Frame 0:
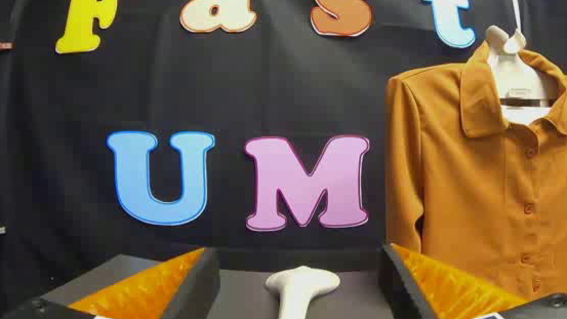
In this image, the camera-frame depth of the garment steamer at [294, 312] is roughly 38.8 cm.
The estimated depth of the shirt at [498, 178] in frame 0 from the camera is 40.8 cm.
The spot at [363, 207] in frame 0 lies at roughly 94.1 cm from the camera.
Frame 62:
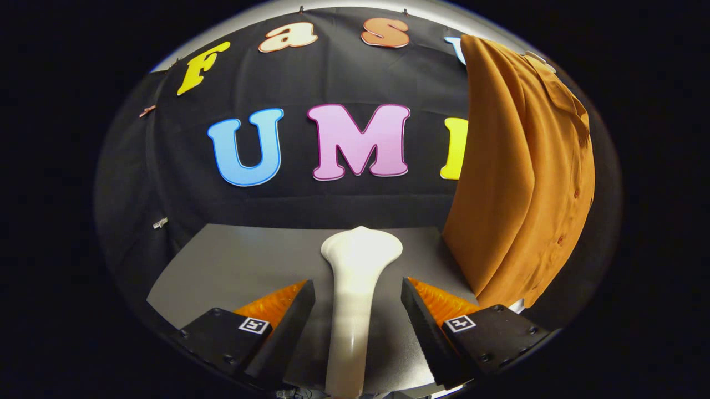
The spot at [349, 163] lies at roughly 60.6 cm from the camera.
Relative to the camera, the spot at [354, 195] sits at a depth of 67.3 cm.
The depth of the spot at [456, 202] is 23.3 cm.
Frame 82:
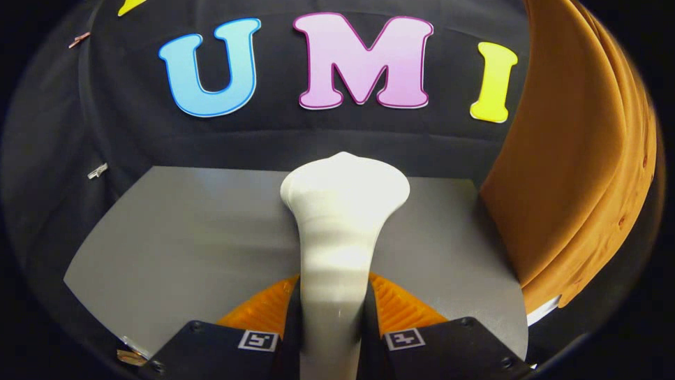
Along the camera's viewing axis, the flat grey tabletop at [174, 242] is 20.9 cm out.
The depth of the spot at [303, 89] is 51.8 cm.
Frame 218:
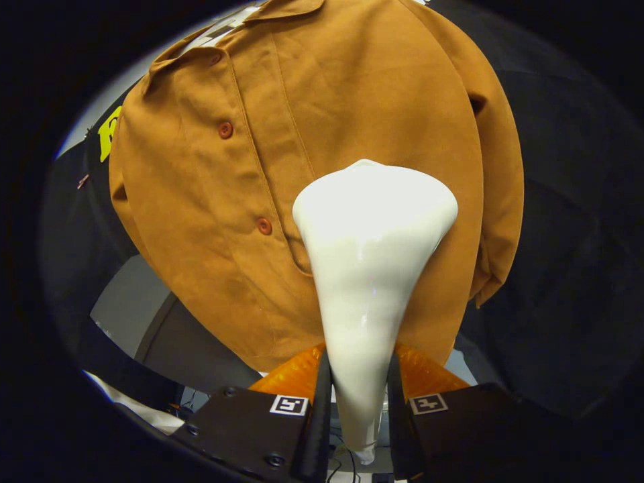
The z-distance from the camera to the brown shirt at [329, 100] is 11.2 cm.
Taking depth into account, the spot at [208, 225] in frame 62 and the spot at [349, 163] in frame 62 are 49.2 cm apart.
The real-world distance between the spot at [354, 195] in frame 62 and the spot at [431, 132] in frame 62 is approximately 39.9 cm.
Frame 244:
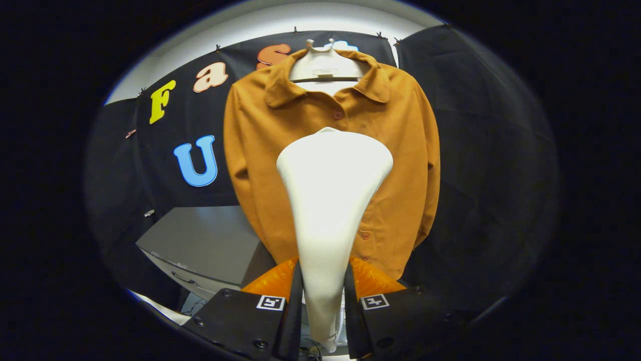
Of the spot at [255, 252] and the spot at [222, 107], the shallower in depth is the spot at [255, 252].
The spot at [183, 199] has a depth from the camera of 78.7 cm.
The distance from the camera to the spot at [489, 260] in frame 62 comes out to 15.9 cm.
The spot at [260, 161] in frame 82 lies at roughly 66.4 cm from the camera.
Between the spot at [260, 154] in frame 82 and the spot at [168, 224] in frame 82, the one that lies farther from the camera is the spot at [260, 154] in frame 82.
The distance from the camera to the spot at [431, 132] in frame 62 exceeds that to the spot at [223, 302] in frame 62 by 40.5 cm.
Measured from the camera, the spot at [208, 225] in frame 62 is 33.5 cm away.
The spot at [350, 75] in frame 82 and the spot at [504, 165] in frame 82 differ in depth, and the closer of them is the spot at [504, 165] in frame 82.
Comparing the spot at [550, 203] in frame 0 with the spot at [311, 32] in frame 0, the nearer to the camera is the spot at [550, 203] in frame 0.
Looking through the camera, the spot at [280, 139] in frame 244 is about 26.5 cm away.
